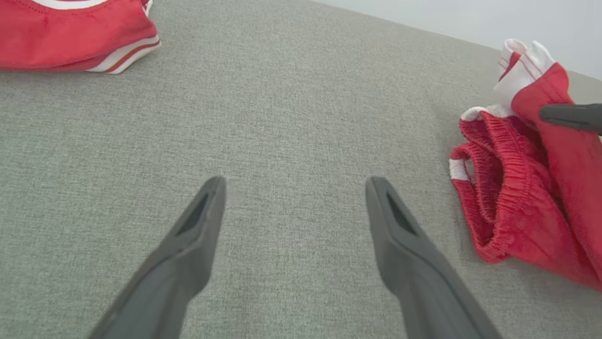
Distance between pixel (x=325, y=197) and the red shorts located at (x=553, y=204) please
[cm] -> About 14.2 cm
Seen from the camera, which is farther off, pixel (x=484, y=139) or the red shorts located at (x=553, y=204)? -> Pixel (x=484, y=139)
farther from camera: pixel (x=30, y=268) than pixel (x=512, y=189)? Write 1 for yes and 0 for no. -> 0
